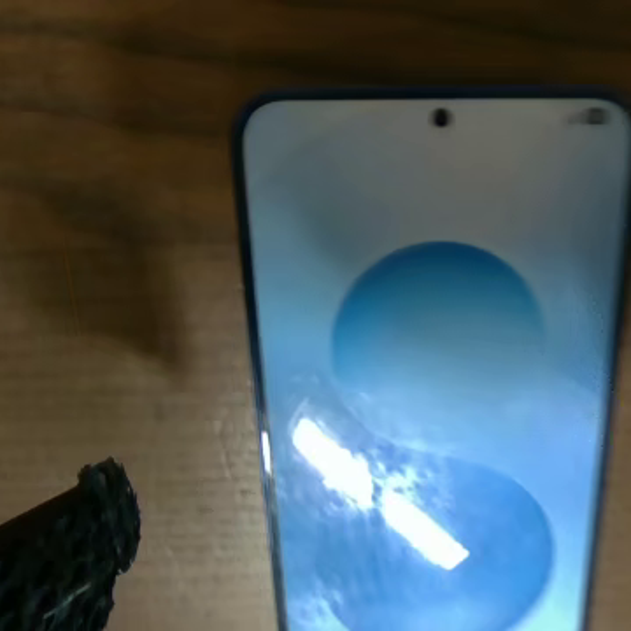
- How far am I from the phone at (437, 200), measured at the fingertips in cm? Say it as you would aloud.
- Six centimetres
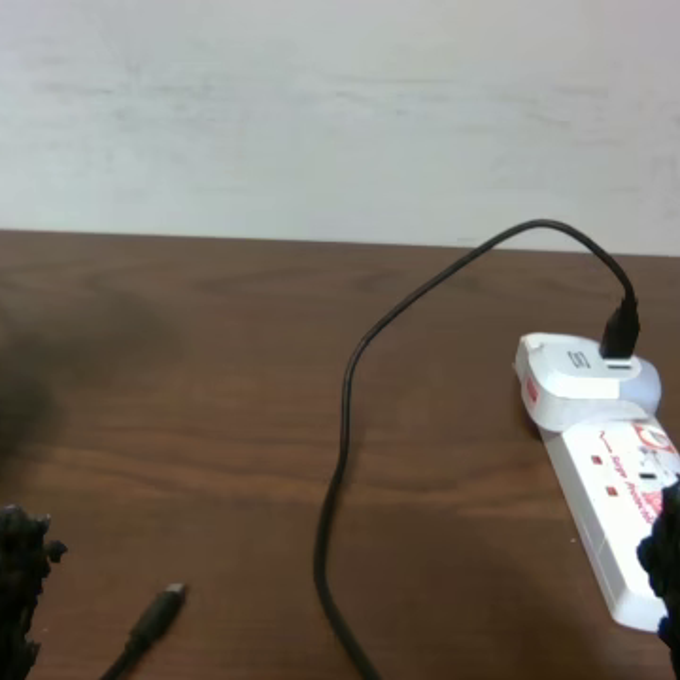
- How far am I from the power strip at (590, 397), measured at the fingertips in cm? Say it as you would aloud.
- Twenty-seven centimetres
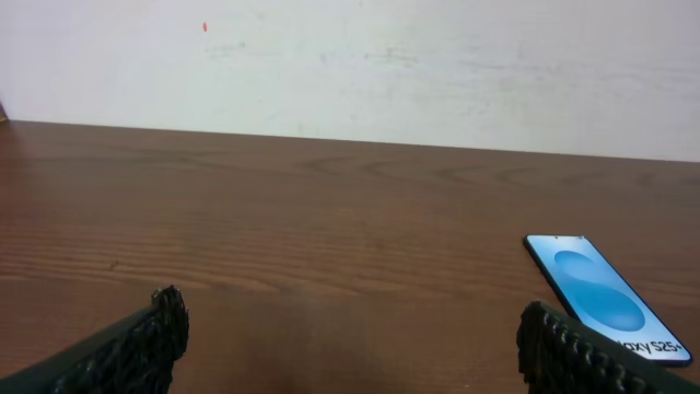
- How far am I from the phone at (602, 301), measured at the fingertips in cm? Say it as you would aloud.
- Thirty-one centimetres
